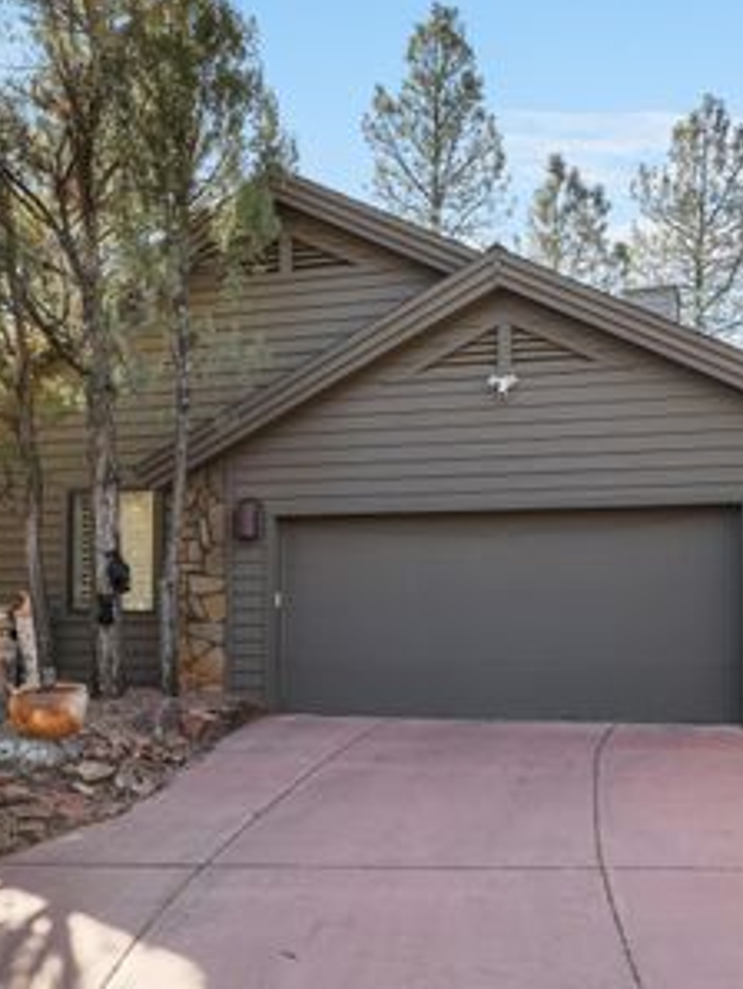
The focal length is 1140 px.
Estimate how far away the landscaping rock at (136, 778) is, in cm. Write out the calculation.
Edges: (113, 777), (165, 777)
True size: about 34.2 cm
Size in pixels = 165 - 113 = 52 px
Distance = focal length * true size / size in pixels = 1140 * 34.2 / 52 = 749.8 cm
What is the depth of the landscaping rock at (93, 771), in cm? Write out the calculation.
Edges: (70, 770), (115, 770)
True size: about 29.4 cm
Size in pixels = 115 - 70 = 45 px
Distance = focal length * true size / size in pixels = 1140 * 29.4 / 45 = 744.8 cm
